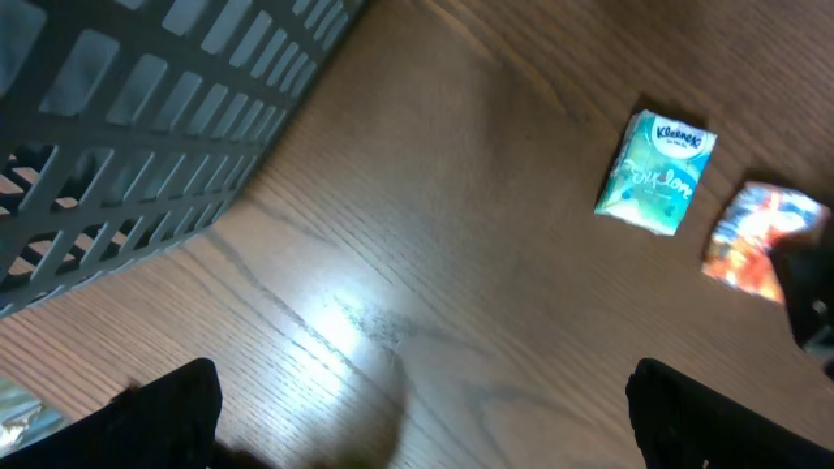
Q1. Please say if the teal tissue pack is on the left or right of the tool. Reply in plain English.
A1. To grasp the teal tissue pack, the jaws have to slide right.

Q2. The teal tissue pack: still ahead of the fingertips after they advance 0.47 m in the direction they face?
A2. nope

